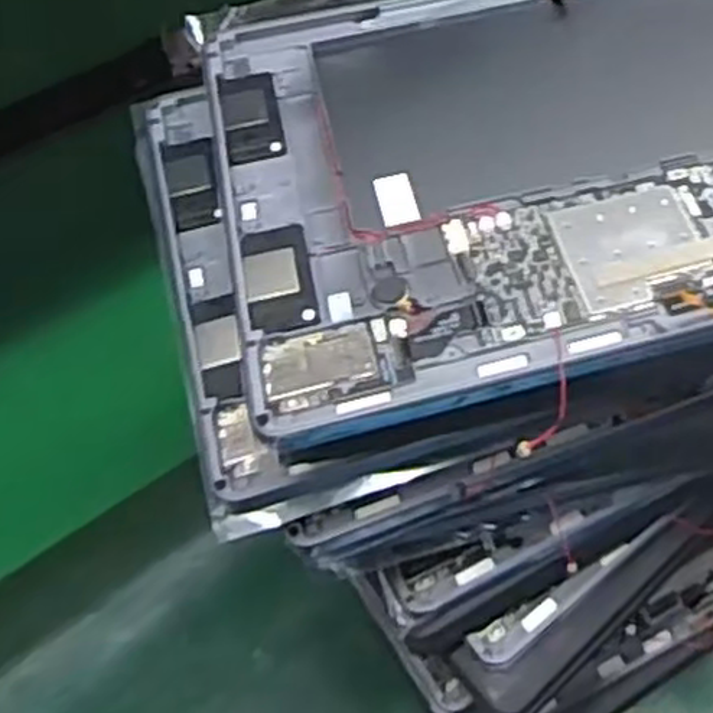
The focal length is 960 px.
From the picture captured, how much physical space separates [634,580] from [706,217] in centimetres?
16.2

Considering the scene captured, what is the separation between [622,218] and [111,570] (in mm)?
348

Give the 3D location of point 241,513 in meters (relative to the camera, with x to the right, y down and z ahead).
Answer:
(-0.030, 0.041, 0.277)

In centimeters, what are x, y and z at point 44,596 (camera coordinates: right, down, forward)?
(-15.0, 11.5, 51.8)

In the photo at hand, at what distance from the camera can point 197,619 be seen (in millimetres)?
511

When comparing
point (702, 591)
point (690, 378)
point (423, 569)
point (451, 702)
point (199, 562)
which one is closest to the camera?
point (690, 378)

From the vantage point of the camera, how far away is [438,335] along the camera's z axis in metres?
0.257

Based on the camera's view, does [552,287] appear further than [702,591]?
No

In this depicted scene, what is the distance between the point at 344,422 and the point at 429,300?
1.61 inches

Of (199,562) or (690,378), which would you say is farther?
(199,562)

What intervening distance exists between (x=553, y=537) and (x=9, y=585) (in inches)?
11.88

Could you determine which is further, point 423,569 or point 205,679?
point 205,679

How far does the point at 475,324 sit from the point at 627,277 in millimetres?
44

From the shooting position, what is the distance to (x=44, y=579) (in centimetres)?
52.2

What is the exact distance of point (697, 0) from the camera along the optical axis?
32.1 cm

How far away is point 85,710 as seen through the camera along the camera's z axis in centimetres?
48.7

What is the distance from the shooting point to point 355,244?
279 millimetres

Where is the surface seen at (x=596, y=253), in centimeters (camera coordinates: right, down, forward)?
(6.7, -2.9, 26.2)

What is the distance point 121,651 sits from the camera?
501mm

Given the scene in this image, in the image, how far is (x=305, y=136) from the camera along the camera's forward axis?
1.019ft

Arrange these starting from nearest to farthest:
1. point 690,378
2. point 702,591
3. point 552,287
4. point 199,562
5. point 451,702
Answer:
point 552,287, point 690,378, point 451,702, point 702,591, point 199,562

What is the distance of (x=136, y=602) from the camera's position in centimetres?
51.2

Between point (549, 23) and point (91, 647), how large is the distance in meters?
0.361
